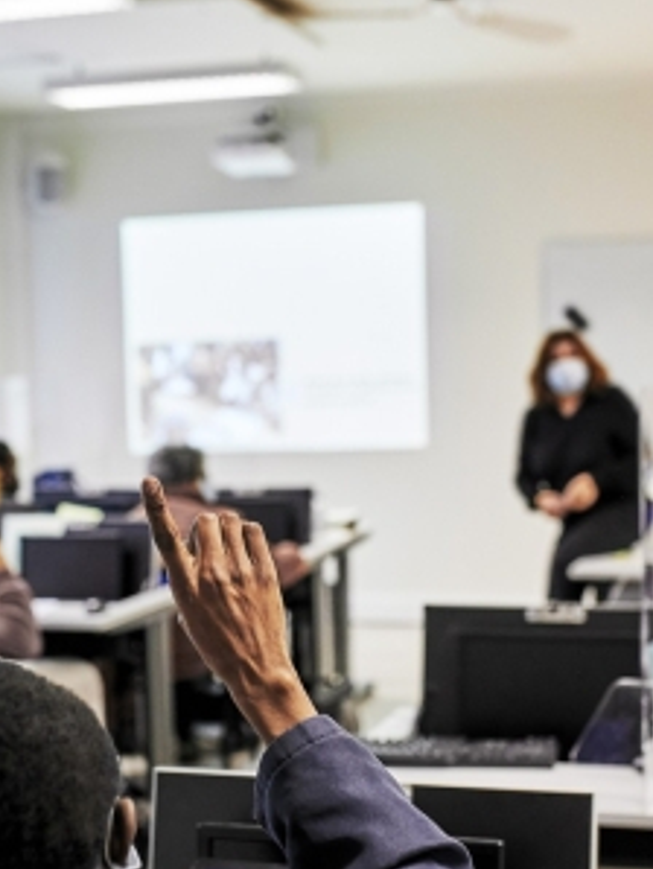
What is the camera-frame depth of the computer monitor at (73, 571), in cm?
534.8
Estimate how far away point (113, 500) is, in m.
6.922
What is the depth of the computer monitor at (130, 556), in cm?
542.2
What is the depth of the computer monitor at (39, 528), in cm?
566.4
